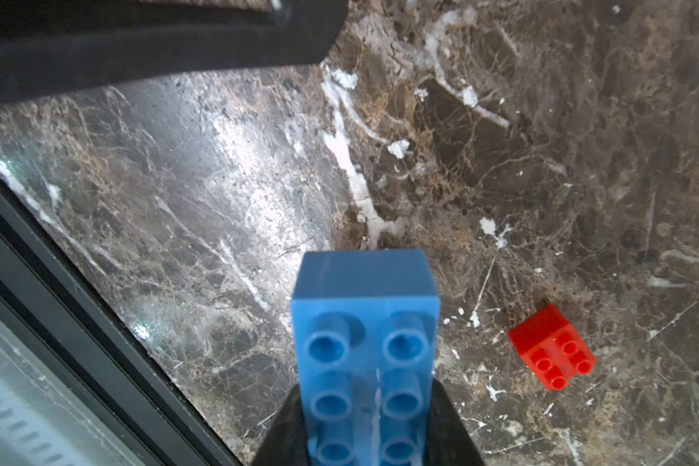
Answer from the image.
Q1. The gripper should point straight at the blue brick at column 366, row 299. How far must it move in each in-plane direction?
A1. Left 0.1cm, up 4.4cm

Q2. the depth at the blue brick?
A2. About 6.7cm

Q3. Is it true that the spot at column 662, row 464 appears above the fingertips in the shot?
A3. No

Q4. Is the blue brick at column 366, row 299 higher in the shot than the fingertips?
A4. Yes

